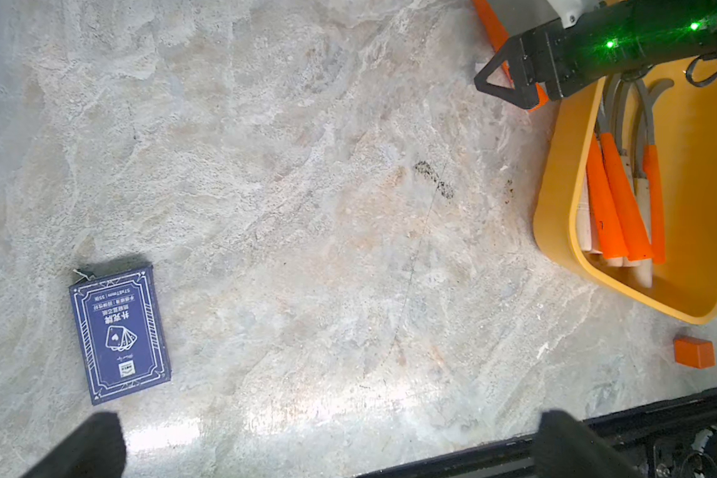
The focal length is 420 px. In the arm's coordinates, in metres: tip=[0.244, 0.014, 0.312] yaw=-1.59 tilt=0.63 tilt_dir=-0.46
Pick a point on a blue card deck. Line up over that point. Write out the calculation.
Blue card deck: at (116, 309)
Going straight down, the gripper lands at: (228, 279)
Error right in the picture ≈ -0.090 m
Error up in the picture ≈ -0.017 m
Picture right, in the arm's axes = (cos(yaw), sin(yaw)) = (cos(-1.59), sin(-1.59)) = (-0.019, -1.000)
Picture up, in the arm's axes = (-sin(yaw), cos(yaw)) = (1.000, -0.019)
Move = error right · picture right + error up · picture up = -0.090 · (-0.019, -1.000) + (-0.017) · (1.000, -0.019) = (-0.015, 0.090) m
New position = tip + move = (0.244, 0.014) + (-0.015, 0.090) = (0.229, 0.104) m
Distance to move = √((-0.015)² + 0.090²) = 0.091 m
Already lined up (within 0.02 m)? 0.091 ≥ 0.02, so no
